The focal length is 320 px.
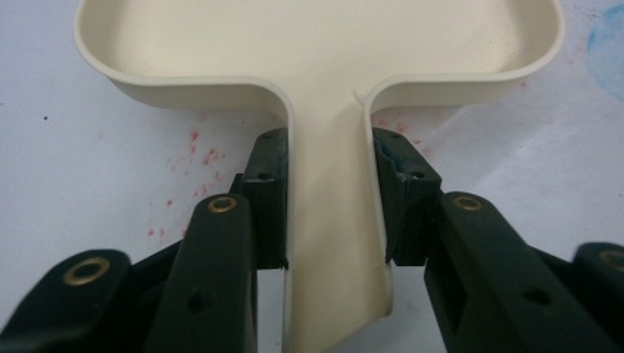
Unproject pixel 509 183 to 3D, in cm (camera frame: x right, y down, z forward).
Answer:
(8.7, 0.3, 13.9)

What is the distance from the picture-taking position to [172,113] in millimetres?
160

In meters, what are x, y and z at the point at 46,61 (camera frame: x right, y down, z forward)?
(-0.145, -0.063, 0.173)

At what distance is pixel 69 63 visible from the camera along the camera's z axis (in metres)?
0.171

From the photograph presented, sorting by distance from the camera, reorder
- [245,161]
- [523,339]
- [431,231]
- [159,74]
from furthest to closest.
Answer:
[245,161]
[159,74]
[431,231]
[523,339]

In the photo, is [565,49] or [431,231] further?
[565,49]

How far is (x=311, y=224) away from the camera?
100 millimetres

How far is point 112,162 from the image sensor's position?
0.159 metres

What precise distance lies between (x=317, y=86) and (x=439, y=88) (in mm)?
45

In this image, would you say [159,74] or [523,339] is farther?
[159,74]

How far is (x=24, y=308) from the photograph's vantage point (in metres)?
0.044

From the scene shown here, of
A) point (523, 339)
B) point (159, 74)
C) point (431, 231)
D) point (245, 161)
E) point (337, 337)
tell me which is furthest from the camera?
point (245, 161)

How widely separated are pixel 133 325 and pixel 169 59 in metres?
0.112

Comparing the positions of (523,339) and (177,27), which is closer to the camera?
(523,339)

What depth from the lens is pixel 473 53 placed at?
0.431ft

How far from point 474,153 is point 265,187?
0.362 ft

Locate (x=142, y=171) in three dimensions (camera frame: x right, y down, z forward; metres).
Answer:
(-0.083, -0.002, 0.156)

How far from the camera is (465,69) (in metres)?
0.130

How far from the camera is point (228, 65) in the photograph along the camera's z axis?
13.2 cm

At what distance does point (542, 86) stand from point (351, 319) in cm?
13.5

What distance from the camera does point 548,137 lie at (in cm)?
14.0

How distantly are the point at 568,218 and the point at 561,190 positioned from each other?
0.012m
